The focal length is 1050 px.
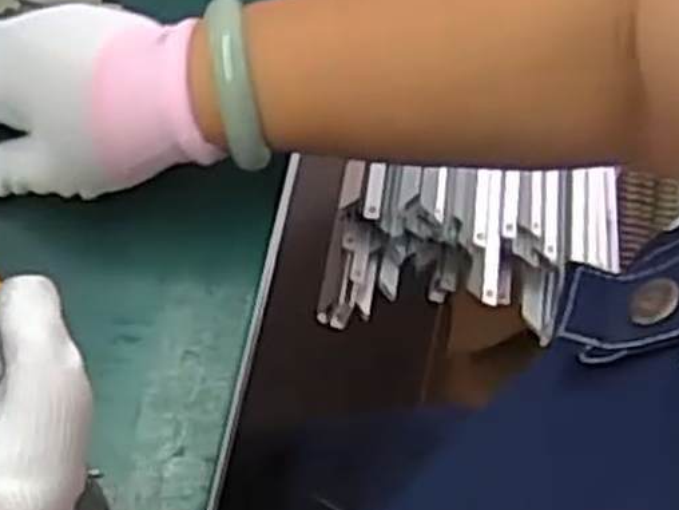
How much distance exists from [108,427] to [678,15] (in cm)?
27.3

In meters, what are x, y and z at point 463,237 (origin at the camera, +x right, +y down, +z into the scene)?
(0.074, -0.010, 0.637)

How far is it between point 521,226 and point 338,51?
25.2 cm

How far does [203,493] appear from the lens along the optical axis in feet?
1.37

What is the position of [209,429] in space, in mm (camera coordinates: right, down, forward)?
(-54, 72, 429)

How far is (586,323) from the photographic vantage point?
0.28 m

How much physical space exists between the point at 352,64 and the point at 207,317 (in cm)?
12.7

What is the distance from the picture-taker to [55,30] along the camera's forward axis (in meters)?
0.45

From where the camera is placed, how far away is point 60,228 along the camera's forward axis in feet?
1.55

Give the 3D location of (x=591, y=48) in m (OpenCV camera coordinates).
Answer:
(0.094, -0.077, 0.402)

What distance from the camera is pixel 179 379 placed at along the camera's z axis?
1.448ft

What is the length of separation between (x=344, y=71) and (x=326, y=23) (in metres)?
0.02

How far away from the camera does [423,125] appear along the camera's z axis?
0.43 m

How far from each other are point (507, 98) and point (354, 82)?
2.37 inches

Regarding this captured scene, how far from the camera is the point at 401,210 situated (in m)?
0.63

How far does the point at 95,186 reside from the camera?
0.44m

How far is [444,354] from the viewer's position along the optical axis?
0.82m
